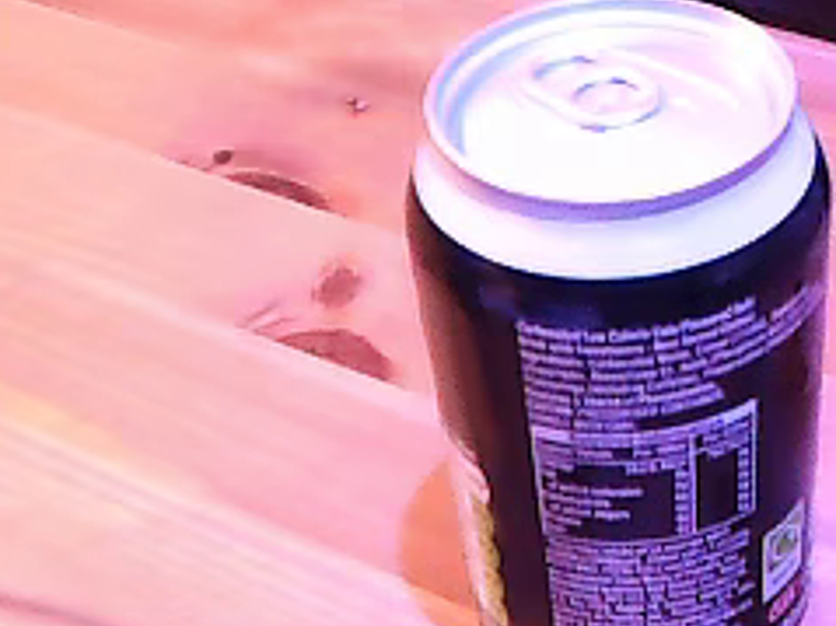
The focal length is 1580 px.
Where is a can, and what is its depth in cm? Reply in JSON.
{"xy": [620, 194], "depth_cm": 21.2}
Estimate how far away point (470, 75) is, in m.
0.23
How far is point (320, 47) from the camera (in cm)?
46.5
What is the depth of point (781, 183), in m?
0.22
